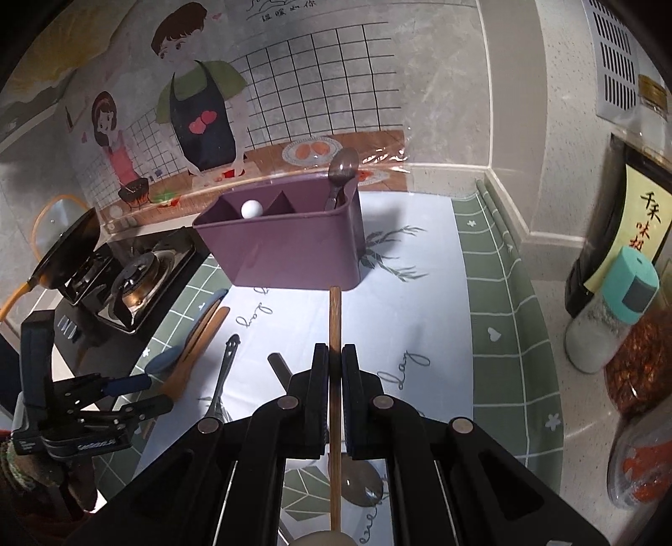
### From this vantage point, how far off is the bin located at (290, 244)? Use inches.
Looks like 9.9 in.

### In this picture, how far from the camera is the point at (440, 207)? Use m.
I'd say 0.380 m.

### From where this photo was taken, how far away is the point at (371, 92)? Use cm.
Around 31.9 cm.

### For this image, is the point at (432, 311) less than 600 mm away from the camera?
Yes.

